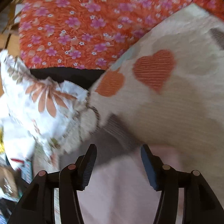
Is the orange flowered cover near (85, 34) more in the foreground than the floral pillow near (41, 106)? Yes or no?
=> Yes
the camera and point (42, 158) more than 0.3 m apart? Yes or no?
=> Yes
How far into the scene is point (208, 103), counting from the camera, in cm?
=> 9.2 cm
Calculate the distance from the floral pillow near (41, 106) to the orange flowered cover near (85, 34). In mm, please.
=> 247 mm
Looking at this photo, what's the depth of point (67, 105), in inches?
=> 12.2 in
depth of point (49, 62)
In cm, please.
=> 26.3 cm
